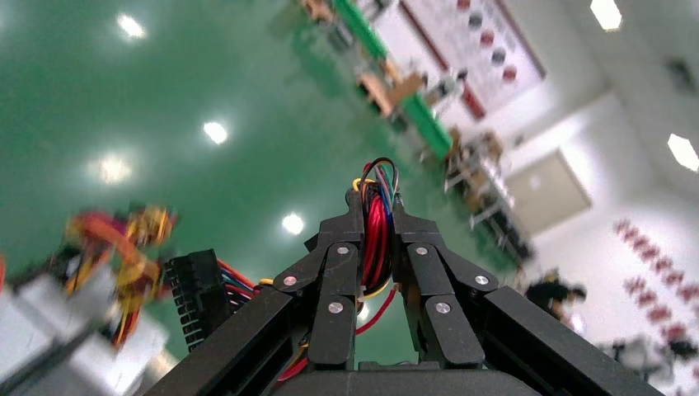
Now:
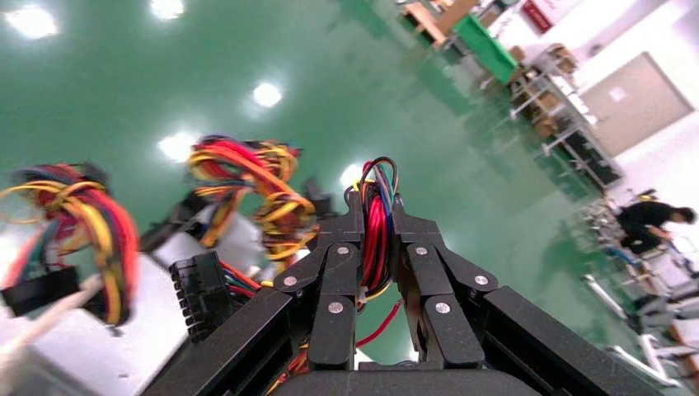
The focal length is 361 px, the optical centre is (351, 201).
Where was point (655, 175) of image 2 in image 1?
[560, 257]
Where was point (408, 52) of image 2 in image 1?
[358, 117]
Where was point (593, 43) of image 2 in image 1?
[518, 136]
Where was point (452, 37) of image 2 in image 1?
[398, 111]
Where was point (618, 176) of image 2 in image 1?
[531, 254]
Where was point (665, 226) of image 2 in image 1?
[565, 301]
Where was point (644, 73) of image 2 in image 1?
[555, 168]
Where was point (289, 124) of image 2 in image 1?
[227, 166]
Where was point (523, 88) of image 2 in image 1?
[458, 165]
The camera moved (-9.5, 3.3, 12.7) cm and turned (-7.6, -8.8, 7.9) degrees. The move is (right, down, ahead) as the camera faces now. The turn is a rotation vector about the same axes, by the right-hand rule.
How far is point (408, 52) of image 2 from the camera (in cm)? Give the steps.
Match in image 1: (358, 117)
Lens distortion: small
Without the rotation = (358, 117) rotated by (7.6, 8.8, -7.9) degrees = (400, 59)
Disparity in x = 400 - 408 = -8 px, too small to triangulate
Estimated depth: about 429.5 cm
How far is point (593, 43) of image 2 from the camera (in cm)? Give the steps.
Match in image 1: (518, 136)
Lens distortion: small
Without the rotation = (518, 136) rotated by (7.6, 8.8, -7.9) degrees = (584, 47)
Disparity in x = 584 - 593 = -9 px, too small to triangulate
Estimated depth: about 539.5 cm
